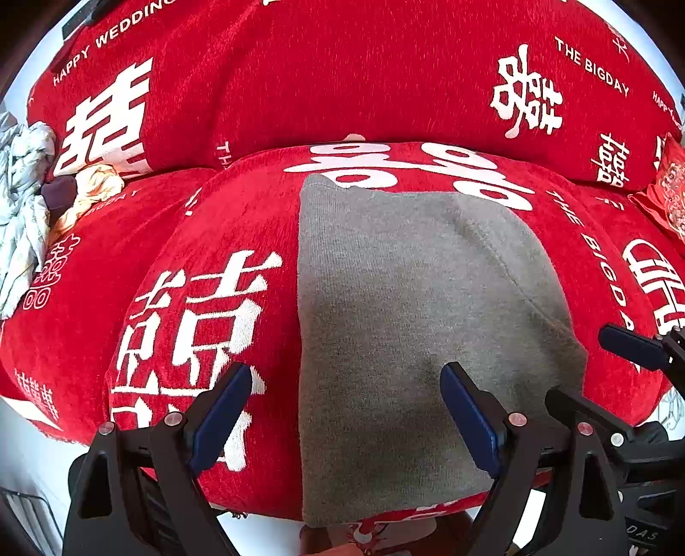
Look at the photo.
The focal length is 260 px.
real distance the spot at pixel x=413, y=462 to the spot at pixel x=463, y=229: 7 in.
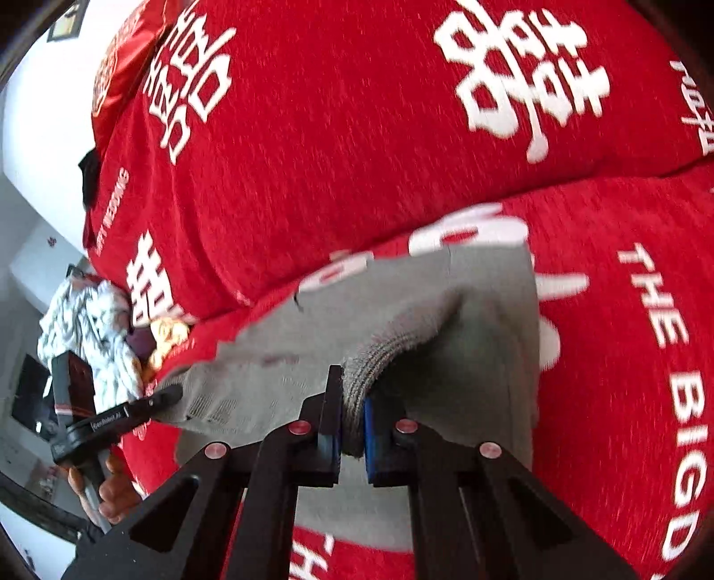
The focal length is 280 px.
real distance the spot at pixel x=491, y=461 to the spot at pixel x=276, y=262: 16 in.
